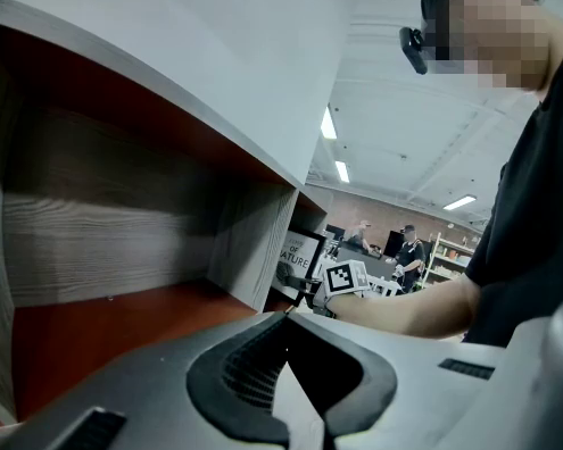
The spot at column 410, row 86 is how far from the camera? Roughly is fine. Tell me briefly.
Estimated at 1.1 m.
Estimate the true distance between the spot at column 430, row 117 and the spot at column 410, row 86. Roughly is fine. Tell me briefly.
It's about 0.8 m.
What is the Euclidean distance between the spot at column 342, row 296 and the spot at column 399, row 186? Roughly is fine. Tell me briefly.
It comes to 4.8 m.
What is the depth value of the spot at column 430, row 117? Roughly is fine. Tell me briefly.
Roughly 1.5 m.
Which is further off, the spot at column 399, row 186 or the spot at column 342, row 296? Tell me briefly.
I think the spot at column 399, row 186.
